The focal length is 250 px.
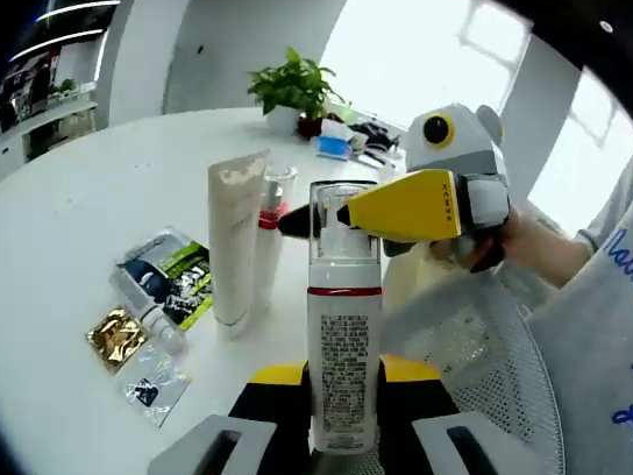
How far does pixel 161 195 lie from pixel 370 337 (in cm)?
47.1

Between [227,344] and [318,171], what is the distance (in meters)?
0.572

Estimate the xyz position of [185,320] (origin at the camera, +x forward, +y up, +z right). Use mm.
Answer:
(233, -88, -146)

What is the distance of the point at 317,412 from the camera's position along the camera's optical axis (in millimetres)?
81

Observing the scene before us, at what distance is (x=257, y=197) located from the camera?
0.172 m

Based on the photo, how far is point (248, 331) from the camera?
0.820 ft

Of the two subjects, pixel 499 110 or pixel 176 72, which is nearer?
pixel 499 110

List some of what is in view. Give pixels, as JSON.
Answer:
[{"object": "white table", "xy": [79, 220]}]

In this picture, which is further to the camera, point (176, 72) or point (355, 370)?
point (176, 72)

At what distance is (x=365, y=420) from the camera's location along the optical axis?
0.078 metres

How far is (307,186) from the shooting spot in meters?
0.593

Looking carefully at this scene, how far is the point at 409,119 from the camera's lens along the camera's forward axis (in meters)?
1.977

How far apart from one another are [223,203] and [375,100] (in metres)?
2.316

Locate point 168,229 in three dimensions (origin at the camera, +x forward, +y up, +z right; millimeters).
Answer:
(336, 16, -233)

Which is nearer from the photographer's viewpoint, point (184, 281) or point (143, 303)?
point (143, 303)

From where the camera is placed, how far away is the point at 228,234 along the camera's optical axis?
15.6 centimetres

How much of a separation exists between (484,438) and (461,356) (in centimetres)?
18.6

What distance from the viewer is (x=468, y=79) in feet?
5.205
